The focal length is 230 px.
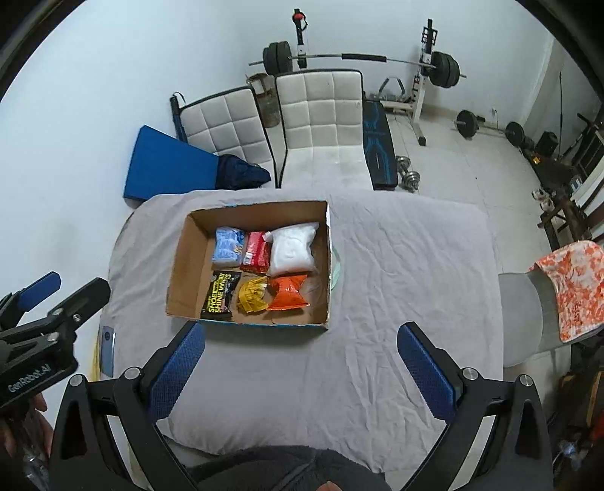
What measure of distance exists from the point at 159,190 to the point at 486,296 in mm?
1080

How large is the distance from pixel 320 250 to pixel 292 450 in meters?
0.444

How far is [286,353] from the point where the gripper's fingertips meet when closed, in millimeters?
359

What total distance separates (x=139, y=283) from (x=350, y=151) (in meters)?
1.056

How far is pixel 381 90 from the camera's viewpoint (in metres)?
1.591

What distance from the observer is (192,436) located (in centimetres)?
37.5

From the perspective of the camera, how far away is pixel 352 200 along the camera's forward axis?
1.856 ft

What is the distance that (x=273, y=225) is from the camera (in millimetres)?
545

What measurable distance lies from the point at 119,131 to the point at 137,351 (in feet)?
2.359

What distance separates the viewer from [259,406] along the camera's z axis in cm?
40.5

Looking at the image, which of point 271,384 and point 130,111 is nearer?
point 271,384

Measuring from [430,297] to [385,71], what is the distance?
1.983 metres

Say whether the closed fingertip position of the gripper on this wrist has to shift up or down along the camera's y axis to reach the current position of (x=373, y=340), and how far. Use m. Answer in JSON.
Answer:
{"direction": "down", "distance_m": 0.136}

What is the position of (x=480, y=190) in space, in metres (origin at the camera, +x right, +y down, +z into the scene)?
(1.390, -0.506, 1.341)

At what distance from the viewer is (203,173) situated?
0.914m

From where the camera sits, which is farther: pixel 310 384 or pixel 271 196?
pixel 271 196

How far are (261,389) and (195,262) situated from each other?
1.088 ft

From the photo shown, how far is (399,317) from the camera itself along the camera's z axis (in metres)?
0.450

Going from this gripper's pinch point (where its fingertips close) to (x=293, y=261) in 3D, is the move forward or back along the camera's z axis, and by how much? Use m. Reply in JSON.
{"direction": "forward", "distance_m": 0.344}

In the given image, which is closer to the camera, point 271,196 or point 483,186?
point 271,196

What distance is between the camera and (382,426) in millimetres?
359

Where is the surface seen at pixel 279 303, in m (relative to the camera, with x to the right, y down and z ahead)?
(-0.041, 0.093, 0.451)

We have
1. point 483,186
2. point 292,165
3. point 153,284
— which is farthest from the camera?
point 483,186

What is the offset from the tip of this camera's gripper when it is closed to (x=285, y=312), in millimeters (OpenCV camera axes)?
(-32, 81, 354)

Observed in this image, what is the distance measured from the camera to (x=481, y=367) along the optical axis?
0.363 metres

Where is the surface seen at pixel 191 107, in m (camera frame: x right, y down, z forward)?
(-0.477, -0.659, 0.794)

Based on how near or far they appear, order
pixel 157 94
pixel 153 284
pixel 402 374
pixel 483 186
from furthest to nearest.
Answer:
pixel 483 186, pixel 157 94, pixel 153 284, pixel 402 374
